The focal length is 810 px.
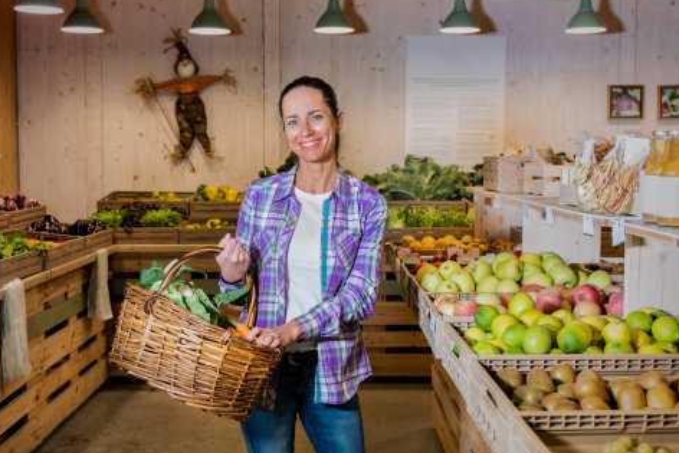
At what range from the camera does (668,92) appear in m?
7.85

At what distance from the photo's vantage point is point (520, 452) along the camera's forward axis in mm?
1890

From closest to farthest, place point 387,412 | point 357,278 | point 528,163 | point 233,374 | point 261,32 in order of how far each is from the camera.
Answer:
point 233,374 < point 357,278 < point 528,163 < point 387,412 < point 261,32

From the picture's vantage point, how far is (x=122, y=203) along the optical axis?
6.21 meters

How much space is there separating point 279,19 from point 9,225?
3.34m

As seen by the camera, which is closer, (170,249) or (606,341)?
(606,341)

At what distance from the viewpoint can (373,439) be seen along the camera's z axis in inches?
177

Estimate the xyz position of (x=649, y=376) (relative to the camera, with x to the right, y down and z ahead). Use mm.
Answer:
(861, 416, 2272)

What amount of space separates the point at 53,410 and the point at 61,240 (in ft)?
3.62

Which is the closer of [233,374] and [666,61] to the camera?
[233,374]

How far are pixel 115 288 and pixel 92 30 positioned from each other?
226 centimetres

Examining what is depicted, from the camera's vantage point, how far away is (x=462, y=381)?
2.64 m

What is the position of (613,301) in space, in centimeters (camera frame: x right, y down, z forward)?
(106, 29, 315)

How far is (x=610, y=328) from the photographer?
267 cm

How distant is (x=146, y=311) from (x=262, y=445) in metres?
0.59

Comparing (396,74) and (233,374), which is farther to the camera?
(396,74)

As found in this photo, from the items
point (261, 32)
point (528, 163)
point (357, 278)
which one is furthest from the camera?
point (261, 32)

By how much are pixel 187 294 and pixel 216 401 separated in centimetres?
40

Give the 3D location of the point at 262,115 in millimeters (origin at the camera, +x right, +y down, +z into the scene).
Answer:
(-725, -1042, 7592)

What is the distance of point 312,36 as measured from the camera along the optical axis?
756cm

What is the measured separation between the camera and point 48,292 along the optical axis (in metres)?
4.37

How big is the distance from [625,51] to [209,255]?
4.60m

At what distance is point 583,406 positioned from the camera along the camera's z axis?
216 centimetres
